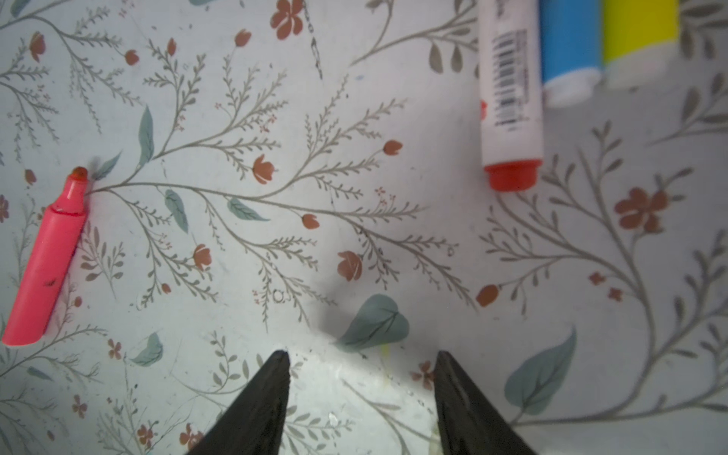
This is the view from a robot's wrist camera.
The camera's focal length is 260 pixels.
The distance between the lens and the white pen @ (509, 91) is 0.072 m.
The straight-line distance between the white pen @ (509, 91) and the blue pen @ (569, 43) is 0.019 m.
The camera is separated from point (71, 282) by 0.157 m.
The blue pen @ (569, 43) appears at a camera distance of 0.069 m.
